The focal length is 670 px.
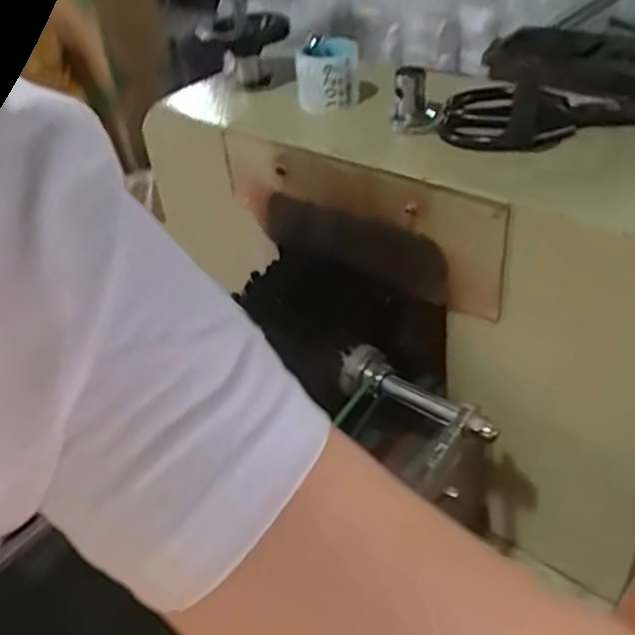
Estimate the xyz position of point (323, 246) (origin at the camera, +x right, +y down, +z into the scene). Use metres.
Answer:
(0.006, -0.069, 0.649)

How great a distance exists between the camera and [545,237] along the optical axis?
1.727ft

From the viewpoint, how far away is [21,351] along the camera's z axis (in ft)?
0.525

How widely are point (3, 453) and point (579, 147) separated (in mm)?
491

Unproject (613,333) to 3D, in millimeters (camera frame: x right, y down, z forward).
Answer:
(246, 14, 557)

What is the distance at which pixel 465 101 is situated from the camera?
0.606 metres

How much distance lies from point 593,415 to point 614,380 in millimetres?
57

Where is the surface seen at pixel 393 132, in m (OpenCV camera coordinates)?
(0.074, -0.179, 0.646)

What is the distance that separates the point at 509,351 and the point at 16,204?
1.872 ft

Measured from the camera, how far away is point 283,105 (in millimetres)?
709

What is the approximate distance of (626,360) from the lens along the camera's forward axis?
0.570 metres

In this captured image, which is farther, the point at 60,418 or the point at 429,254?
the point at 429,254

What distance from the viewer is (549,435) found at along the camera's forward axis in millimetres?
687

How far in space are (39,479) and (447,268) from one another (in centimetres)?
43.7

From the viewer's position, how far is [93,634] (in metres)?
0.649

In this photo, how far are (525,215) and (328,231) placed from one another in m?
0.185

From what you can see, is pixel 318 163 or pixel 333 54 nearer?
pixel 318 163

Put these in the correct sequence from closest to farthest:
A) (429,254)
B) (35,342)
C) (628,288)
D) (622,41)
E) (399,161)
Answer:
1. (35,342)
2. (628,288)
3. (429,254)
4. (399,161)
5. (622,41)

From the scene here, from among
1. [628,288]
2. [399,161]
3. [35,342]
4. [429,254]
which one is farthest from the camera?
[399,161]

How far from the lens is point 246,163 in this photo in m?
0.658

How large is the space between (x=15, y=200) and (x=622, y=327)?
501 mm

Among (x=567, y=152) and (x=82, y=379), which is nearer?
(x=82, y=379)

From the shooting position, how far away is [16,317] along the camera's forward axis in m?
0.159
